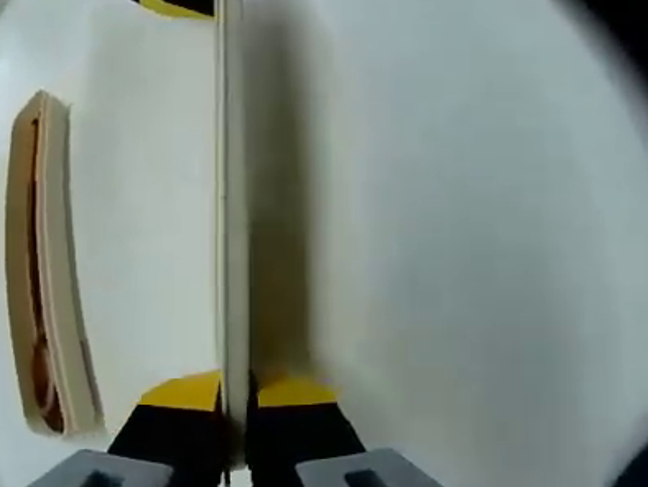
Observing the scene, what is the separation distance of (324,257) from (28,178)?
0.218 meters

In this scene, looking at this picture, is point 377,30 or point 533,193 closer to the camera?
point 533,193

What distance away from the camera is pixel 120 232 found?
15.7cm

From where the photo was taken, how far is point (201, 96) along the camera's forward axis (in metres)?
0.156

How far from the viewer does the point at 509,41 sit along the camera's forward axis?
0.120 meters

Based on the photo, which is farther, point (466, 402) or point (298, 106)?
point (298, 106)

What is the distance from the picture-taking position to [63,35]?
22.2cm

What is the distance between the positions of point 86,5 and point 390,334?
0.373 m

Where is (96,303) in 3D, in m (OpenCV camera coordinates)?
(-0.120, 0.036, 0.156)

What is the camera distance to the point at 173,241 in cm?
14.8

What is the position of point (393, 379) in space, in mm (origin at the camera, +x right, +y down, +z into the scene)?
(27, 48, 117)

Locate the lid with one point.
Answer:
(226, 175)

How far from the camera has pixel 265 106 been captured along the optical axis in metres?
0.146

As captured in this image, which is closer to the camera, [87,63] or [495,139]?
[495,139]

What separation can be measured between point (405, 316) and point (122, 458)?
9.7 cm

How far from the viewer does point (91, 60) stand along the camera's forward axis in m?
0.194

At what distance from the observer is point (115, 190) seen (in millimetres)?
162
